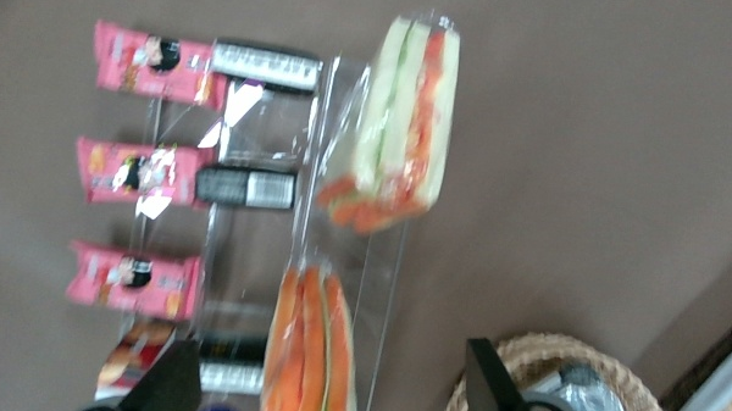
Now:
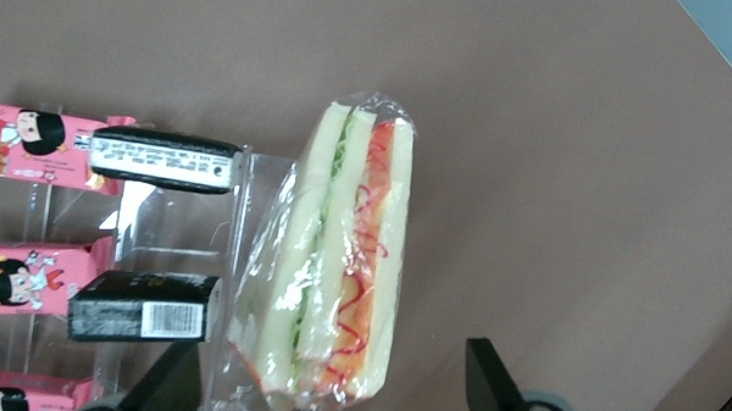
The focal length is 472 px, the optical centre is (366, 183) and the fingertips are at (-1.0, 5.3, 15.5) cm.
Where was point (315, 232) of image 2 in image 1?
[388, 97]
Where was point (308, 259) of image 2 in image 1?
[384, 112]
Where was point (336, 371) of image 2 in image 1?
[407, 179]
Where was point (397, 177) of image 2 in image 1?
[447, 70]
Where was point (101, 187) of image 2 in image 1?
[206, 100]
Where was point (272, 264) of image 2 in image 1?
[358, 118]
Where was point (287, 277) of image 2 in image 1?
[370, 122]
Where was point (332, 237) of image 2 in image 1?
[400, 102]
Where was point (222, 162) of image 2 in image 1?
[311, 64]
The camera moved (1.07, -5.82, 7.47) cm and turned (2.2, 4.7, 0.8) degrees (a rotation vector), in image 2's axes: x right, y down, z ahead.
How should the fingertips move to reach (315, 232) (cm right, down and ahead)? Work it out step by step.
Same point in image 1: (388, 97)
Lens distortion: small
Corrected for the turn = (388, 97) rotated by (-2.2, -4.7, -0.8) degrees = (348, 116)
Disparity in y = 116 − 232 = -116 px
Pixels from centre = 116 − 183 = -67 px
Depth = (focal length × move down − pixels from centre × move ahead) / disparity = (472 × (-5.82) − (-67) × 7.47) / (-116) = (-2747.04 − (-500.49)) / (-116) = -2246.55 / (-116) = 19.4 cm
Right of the camera = (x − centre x) × depth / focal length = (315 − 366) × 19.4 / 472 = -2.1 cm
Down from the camera = (y − centre y) × depth / focal length = (232 − 183) × 19.4 / 472 = 2.0 cm
Offset = (right, down, depth) − fingertips = (-2.1, 2.0, 19.4) − (-1.0, 5.3, 15.5) = (-1.1, -3.3, 3.9) cm
Between the fingers? no
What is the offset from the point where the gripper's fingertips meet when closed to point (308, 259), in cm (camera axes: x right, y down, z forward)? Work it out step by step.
Same point in image 1: (384, 112)
Lens distortion: small
Corrected for the turn = (384, 112) rotated by (-2.2, -4.7, -0.8) degrees = (344, 130)
Disparity in y = 130 − 259 = -129 px
Pixels from centre = 130 − 183 = -53 px
Depth = (focal length × move down − pixels from centre × move ahead) / disparity = (472 × (-5.82) − (-53) × 7.47) / (-129) = (-2747.04 − (-395.91)) / (-129) = -2351.13 / (-129) = 18.2 cm
Right of the camera = (x − centre x) × depth / focal length = (308 − 366) × 18.2 / 472 = -2.2 cm
Down from the camera = (y − centre y) × depth / focal length = (259 − 183) × 18.2 / 472 = 2.9 cm
Offset = (right, down, depth) − fingertips = (-2.2, 2.9, 18.2) − (-1.0, 5.3, 15.5) = (-1.2, -2.4, 2.7) cm
Between the fingers? no
